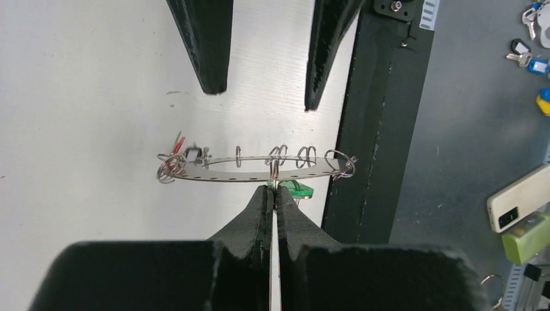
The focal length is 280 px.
From this vantage point, how far off is the grey metal plate located at (467, 129)?
A) 90 mm B) 489 mm C) 277 mm D) 158 mm

B

Which one is deeper in the image, the point at (521, 219) or the dark key located at (192, 153)?
A) the point at (521, 219) B) the dark key located at (192, 153)

A

How far from the camera would you say the black base rail located at (370, 129) is?
A) 268 mm B) 434 mm C) 166 mm D) 102 mm

B

I wonder if the point at (394, 172) is further away from the camera than the red key located at (176, 146).
A) No B) Yes

B

Compare the depth of the point at (349, 102) and the point at (84, 192). Which is farther?
A) the point at (84, 192) B) the point at (349, 102)

B

Quick sanity check: the point at (30, 88) more than 600 mm out from the camera?
A) Yes B) No

B

Checking: how far is the point at (197, 126) from my camera right now?
A) 176 mm B) 363 mm C) 85 mm

B

